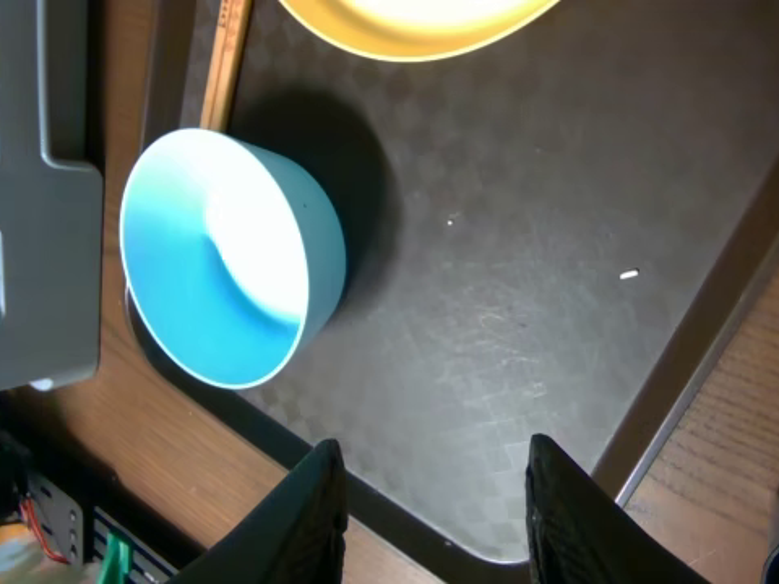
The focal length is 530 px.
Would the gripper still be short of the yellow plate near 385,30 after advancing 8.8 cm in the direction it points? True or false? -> True.
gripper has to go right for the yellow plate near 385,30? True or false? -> False.
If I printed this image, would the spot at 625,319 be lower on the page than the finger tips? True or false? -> False.
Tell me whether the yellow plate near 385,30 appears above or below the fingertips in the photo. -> Above.
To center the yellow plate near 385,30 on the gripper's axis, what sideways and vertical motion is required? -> Left: 1.8 cm, then up: 7.9 cm.
